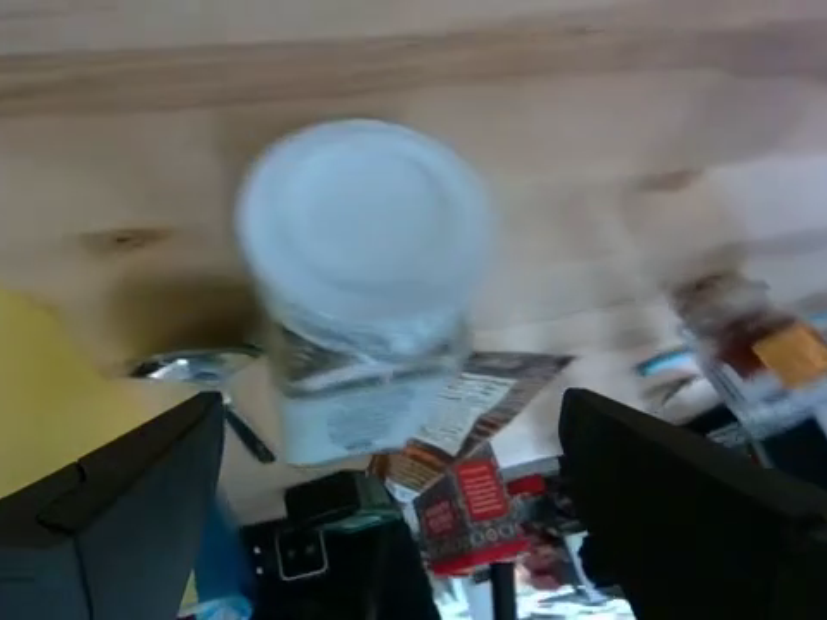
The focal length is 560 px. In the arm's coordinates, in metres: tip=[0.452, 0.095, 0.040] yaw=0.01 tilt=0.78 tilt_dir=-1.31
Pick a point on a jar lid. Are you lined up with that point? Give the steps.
Jar lid: at (362, 200)
Going straight down, the gripper lands at: (380, 366)
Offset right in the image ≈ 0.000 m
Offset up in the image ≈ 0.029 m
Image right, in the arm's axes = (cos(yaw), sin(yaw)) = (cos(0.01), sin(0.01)) = (1.000, 0.010)
Image up, in the arm's axes = (-sin(yaw), cos(yaw)) = (-0.010, 1.000)
Move = offset right * image right + offset up * image up = 0.000 * (1.000, 0.010) + 0.029 * (-0.010, 1.000) = (0.000, 0.029) m
New position = tip + move = (0.452, 0.095) + (0.000, 0.029) = (0.452, 0.124) m
Length of the move = sqrt(0.000^2 + 0.029^2) = 0.029 m
Lined up (within 0.02 m)? 0.029 >= 0.02, so no
